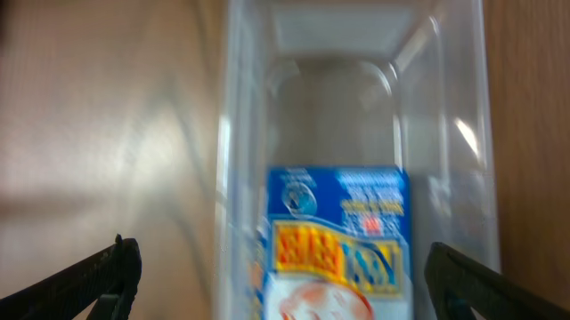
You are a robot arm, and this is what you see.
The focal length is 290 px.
- Do we move right or left to line up with the container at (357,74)?
- right
- how far forward must the claw go to be level with the container
- 7.3 inches
